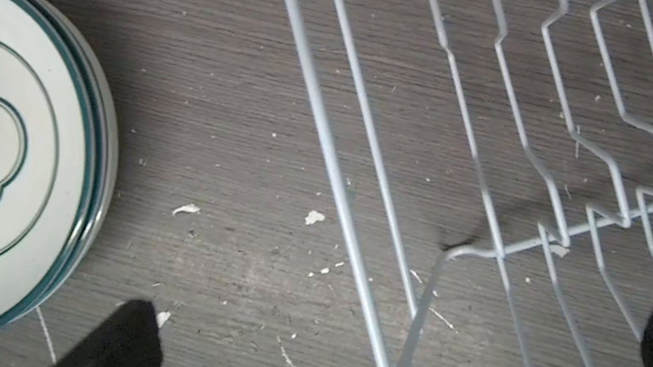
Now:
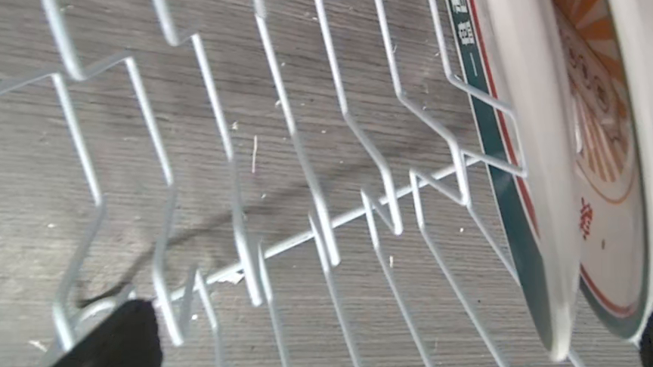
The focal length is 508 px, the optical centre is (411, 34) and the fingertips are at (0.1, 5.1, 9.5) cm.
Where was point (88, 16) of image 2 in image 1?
[459, 23]
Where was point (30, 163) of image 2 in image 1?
[417, 130]
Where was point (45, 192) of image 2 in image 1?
[425, 153]
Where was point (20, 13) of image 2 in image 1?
[417, 21]
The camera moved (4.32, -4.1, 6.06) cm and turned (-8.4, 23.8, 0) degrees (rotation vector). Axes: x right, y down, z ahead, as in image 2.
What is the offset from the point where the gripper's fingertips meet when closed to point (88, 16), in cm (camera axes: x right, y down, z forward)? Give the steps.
Same point in image 1: (459, 23)
Lens distortion: small
Without the rotation = (459, 23) rotated by (8.4, -23.8, 0) degrees = (241, -56)
Disparity in x = 241 - 88 = 153 px
Pixels from centre = 241 - 411 = -170 px
Depth = (focal length * move right - pixels from centre * move ahead) / disparity = (508 * 4.32 - (-170) * 6.06) / 153 = (2194.56 - (-1030.2)) / 153 = 3224.76 / 153 = 21.1 cm
Right of the camera = (x - centre x) * depth / focal length = (88 - 411) * 21.1 / 508 = -13.4 cm
Down from the camera = (y - centre y) * depth / focal length = (16 - 34) * 21.1 / 508 = -0.7 cm
From the fingertips = (right, down, depth) - fingertips = (-13.4, -0.7, 21.1) - (0.1, 5.1, 9.5) = (-13.5, -5.8, 11.6) cm
If I closed now, would that point be between the fingertips? no
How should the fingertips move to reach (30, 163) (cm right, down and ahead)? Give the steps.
Same point in image 1: (417, 130)
Lens distortion: small
Without the rotation = (417, 130) rotated by (8.4, -23.8, 0) degrees = (196, 58)
Disparity in x = 196 - 30 = 166 px
Pixels from centre = 196 - 411 = -215 px
Depth = (focal length * move right - pixels from centre * move ahead) / disparity = (508 * 4.32 - (-215) * 6.06) / 166 = (2194.56 - (-1302.9)) / 166 = 3497.46 / 166 = 21.1 cm
Right of the camera: about -15.8 cm
Down from the camera: about 5.0 cm
From the fingertips = (right, down, depth) - fingertips = (-15.8, 5.0, 21.1) - (0.1, 5.1, 9.5) = (-15.9, -0.1, 11.6) cm
If I closed now, would that point be between the fingertips? no
